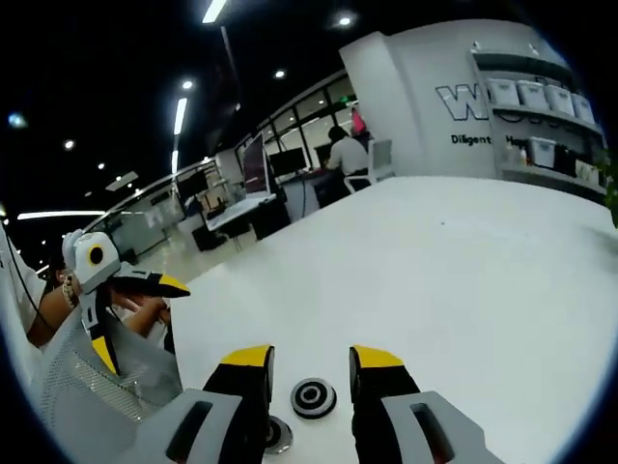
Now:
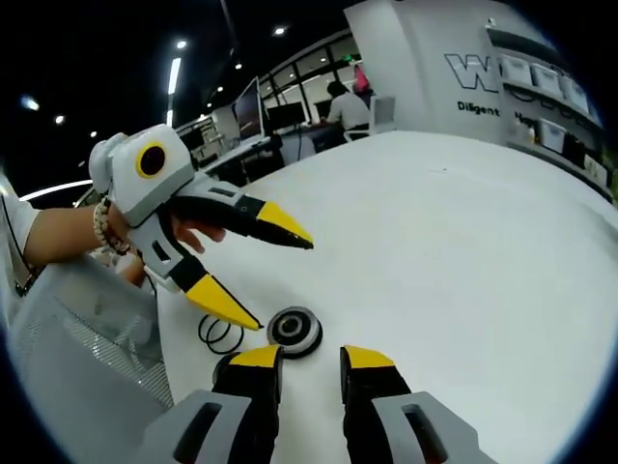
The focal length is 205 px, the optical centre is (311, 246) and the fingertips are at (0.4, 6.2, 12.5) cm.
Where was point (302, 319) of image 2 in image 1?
[320, 388]
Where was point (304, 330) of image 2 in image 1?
[322, 397]
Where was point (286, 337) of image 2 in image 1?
[307, 404]
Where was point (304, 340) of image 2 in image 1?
[322, 405]
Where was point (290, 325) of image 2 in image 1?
[310, 393]
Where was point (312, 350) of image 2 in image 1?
[329, 411]
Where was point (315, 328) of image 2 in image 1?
[330, 395]
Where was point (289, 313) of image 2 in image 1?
[308, 384]
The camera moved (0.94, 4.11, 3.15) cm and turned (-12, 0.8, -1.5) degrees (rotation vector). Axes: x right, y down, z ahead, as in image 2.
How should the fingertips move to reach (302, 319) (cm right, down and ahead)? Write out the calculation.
In image 1: (320, 388)
Lens distortion: too large to triangulate
Depth ~ 15.0 cm
Right of the camera ~ -0.7 cm
Down from the camera ~ 5.6 cm
Offset = (right, down, depth) - fingertips = (-0.7, 5.6, 15.0) - (0.4, 6.2, 12.5) = (-1.1, -0.6, 2.5) cm
Is that point where the fingertips would close? no
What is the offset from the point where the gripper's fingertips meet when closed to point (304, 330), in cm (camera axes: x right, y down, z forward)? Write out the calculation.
In image 1: (322, 397)
Lens distortion: too large to triangulate
Depth ~ 14.2 cm
Right of the camera ~ -0.5 cm
Down from the camera ~ 6.2 cm
Offset = (right, down, depth) - fingertips = (-0.5, 6.2, 14.2) - (0.4, 6.2, 12.5) = (-0.9, 0.0, 1.7) cm
Is that point where the fingertips would close? no
